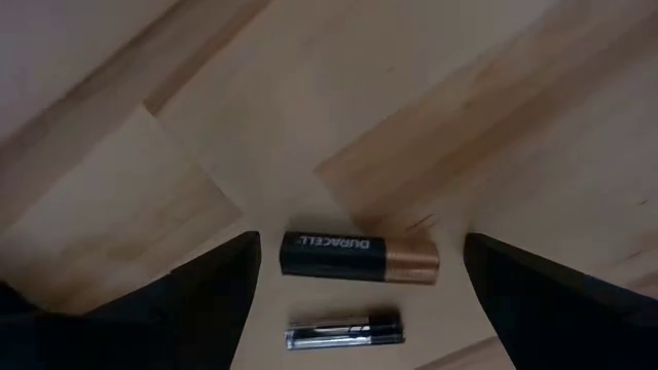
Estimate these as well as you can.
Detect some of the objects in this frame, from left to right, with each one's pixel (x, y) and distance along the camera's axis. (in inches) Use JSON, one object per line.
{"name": "black copper battery", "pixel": [306, 254], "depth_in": 4.0}
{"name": "black copper battery", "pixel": [387, 328], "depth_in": 4.5}

